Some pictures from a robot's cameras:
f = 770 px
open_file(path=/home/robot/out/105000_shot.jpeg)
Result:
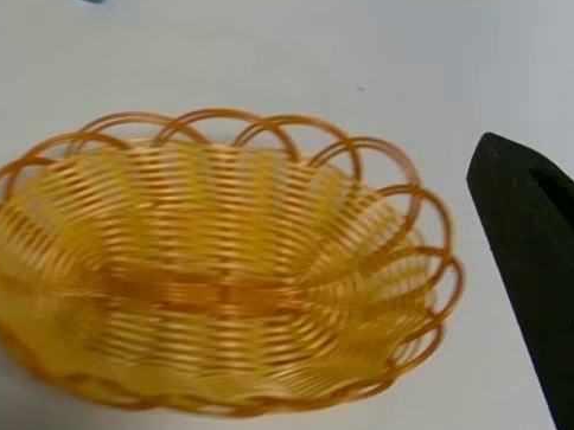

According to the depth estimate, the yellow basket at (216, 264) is 31.7 centimetres from the camera.
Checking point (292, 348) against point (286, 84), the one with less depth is point (292, 348).
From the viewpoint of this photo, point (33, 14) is 37.0 centimetres away.
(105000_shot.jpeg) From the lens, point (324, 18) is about 40.9 centimetres away.
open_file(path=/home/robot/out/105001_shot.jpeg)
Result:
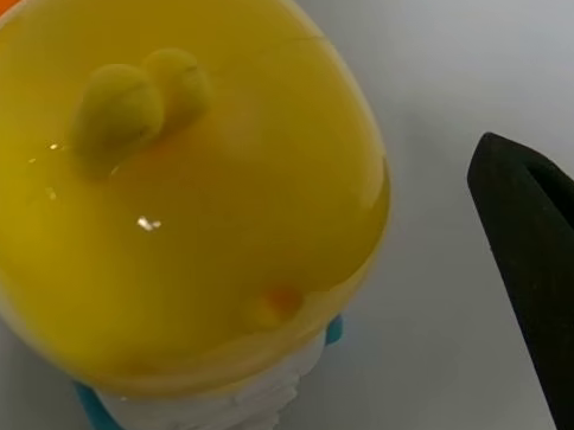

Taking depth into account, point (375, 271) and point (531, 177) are 8.7 centimetres apart.
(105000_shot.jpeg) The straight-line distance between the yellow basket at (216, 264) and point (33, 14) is 16.5 centimetres.
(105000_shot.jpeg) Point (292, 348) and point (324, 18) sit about 18.9 centimetres from each other.
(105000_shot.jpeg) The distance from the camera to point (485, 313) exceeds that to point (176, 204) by 4.7 centimetres.
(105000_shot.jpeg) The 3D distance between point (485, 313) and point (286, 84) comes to 13.8 centimetres.
